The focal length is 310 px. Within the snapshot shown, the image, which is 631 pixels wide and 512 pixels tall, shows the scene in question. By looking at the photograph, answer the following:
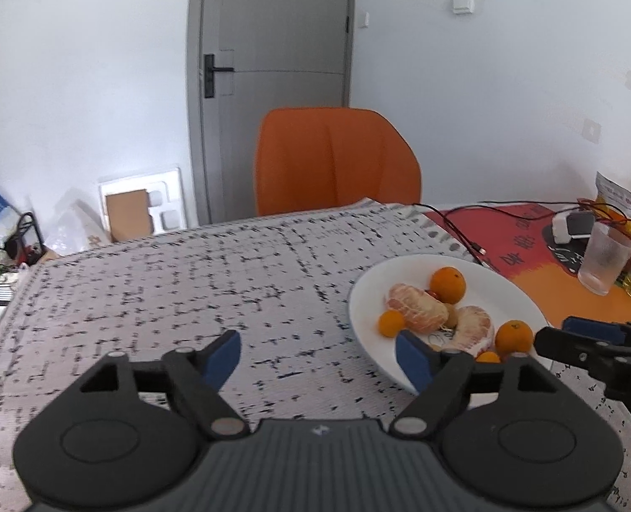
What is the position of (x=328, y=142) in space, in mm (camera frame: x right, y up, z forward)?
(34, 296, 779)

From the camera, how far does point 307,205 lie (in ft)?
2.436

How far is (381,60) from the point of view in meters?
1.270

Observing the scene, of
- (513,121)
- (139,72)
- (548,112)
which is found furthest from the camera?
(139,72)

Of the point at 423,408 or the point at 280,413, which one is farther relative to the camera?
the point at 280,413

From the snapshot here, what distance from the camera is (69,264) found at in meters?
0.365

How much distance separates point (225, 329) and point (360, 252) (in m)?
0.210

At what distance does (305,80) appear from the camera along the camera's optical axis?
149.6 cm

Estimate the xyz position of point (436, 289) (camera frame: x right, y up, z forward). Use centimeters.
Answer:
(12.8, -3.6, 31.3)

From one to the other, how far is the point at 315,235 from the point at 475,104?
0.839m

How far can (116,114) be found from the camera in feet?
3.979

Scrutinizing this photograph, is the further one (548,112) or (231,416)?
(548,112)

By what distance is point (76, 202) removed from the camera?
1.316 metres

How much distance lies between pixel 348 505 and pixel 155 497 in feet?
0.106

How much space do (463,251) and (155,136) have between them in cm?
152.2

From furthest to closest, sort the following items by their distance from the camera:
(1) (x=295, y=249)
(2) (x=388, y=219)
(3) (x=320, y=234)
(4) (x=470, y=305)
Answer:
(2) (x=388, y=219) > (3) (x=320, y=234) > (1) (x=295, y=249) > (4) (x=470, y=305)

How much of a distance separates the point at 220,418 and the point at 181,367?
2.9 cm

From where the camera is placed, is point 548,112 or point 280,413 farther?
point 548,112

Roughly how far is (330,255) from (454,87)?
0.937 metres

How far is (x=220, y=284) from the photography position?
34.4cm

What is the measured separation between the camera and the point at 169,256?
1.297 feet

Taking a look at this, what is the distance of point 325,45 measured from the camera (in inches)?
56.07

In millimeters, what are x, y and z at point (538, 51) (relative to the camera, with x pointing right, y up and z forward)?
(631, 591, 567)
